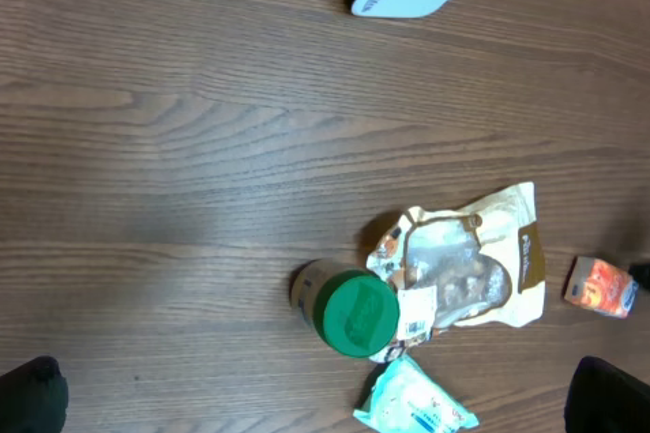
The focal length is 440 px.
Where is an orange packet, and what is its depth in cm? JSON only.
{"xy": [602, 286], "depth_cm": 48.6}
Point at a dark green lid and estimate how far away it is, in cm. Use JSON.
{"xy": [357, 313], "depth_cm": 33.8}
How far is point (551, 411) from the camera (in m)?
0.518
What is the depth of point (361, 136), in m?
0.418
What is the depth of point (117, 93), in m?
0.353
